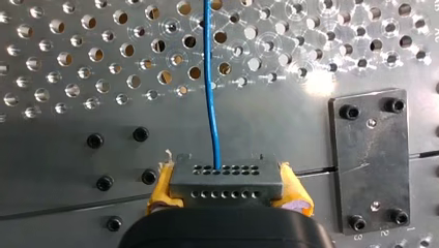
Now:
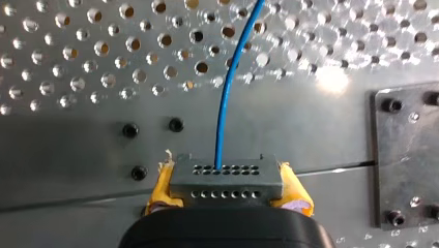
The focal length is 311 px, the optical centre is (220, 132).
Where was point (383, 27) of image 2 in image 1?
[338, 37]
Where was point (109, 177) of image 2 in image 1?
[75, 187]
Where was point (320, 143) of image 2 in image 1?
[282, 150]
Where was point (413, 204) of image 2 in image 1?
[374, 208]
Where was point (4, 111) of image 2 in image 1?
out of view
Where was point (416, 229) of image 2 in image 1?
[378, 233]
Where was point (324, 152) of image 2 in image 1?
[286, 159]
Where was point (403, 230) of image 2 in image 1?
[365, 235]
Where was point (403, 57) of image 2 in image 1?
[359, 66]
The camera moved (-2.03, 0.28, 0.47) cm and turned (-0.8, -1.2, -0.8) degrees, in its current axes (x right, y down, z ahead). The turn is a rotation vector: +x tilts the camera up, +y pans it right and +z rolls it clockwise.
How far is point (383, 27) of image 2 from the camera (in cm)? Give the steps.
In image 1: (338, 37)
Lens distortion: small
Corrected for the turn = (338, 37) rotated by (0.8, 1.2, 0.8) degrees = (347, 33)
Parallax in x = 347 - 383 = -36 px
Pixels from centre = 347 - 220 = 127 px
Depth = (focal length · move right - pixels from centre · move ahead) / parallax = (311 · (-2.03) - 127 · 0.47) / (-36) = (-631.33 - 59.69) / (-36) = -691.02 / (-36) = 19.2 cm
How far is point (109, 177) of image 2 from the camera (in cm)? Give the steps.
In image 1: (75, 187)
Lens distortion: small
Corrected for the turn = (75, 187) rotated by (0.8, 1.2, 0.8) degrees = (82, 180)
Parallax in x = 82 - 109 = -27 px
Pixels from centre = 82 - 220 = -138 px
Depth = (focal length · move right - pixels from centre · move ahead) / parallax = (311 · (-2.03) - (-138) · 0.47) / (-27) = (-631.33 - (-64.86)) / (-27) = -566.47 / (-27) = 21.0 cm
